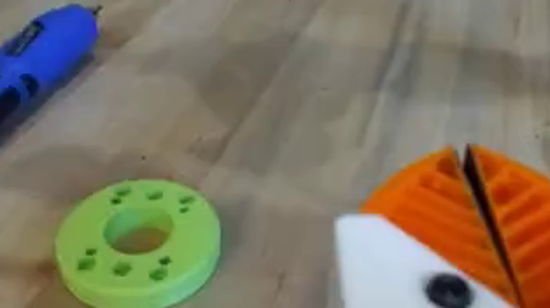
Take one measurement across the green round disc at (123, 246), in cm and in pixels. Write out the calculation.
Real size ~ 8.8 cm
Edges: (55, 246), (219, 246)
Apparent size = 219 - 55 = 164 px
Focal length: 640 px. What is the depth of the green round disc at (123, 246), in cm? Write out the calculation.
Depth = focal length * real size / apparent size = 640 * 8.8 / 164 = 34.3 cm
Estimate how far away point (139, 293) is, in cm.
32.2
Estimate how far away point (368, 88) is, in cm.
52.6
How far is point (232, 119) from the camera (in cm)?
47.7
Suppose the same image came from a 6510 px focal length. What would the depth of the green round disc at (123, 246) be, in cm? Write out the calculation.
Depth = focal length * real size / apparent size = 6510 * 8.8 / 164 = 349.3 cm
